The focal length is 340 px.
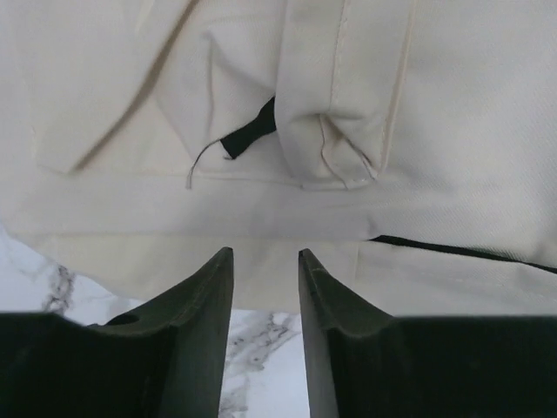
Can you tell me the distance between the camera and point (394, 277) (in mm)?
175

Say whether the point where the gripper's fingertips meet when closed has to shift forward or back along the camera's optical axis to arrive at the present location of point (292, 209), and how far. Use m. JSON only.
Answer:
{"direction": "forward", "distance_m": 0.022}

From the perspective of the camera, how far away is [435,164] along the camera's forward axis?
0.466ft

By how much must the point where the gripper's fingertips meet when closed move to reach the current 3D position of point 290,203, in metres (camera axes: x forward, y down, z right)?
(0.022, -0.024, 0.011)

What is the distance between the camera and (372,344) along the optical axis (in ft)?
0.138

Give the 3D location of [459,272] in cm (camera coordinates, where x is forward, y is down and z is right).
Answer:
(16.8, 2.9, 8.8)

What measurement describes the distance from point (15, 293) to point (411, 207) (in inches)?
10.84

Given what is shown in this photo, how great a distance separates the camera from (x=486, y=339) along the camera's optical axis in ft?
0.104

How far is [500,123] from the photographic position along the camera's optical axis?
14.0 cm

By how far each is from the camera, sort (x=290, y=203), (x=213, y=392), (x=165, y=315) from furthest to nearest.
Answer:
(x=290, y=203) → (x=213, y=392) → (x=165, y=315)

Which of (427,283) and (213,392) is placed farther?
(427,283)

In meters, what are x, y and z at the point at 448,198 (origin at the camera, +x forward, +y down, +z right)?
(0.148, -0.006, 0.073)

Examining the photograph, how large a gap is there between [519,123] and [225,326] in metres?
0.142

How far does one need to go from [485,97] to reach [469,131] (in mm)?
15

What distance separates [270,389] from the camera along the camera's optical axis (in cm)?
27.0

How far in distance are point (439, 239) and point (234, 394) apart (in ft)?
0.686

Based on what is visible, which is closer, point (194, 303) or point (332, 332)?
point (332, 332)

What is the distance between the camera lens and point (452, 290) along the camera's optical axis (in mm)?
178

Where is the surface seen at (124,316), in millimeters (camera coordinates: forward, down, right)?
(77, 23, -36)

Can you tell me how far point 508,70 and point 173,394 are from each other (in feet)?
0.530

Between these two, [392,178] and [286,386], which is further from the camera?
[286,386]

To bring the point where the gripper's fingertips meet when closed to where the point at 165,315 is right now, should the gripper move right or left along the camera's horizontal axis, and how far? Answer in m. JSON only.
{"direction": "left", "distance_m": 0.020}

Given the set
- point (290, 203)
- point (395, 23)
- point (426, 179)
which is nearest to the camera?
point (395, 23)

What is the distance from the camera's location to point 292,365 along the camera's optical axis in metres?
0.261

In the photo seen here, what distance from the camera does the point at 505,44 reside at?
0.133 meters

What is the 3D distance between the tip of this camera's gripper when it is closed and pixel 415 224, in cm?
6.9
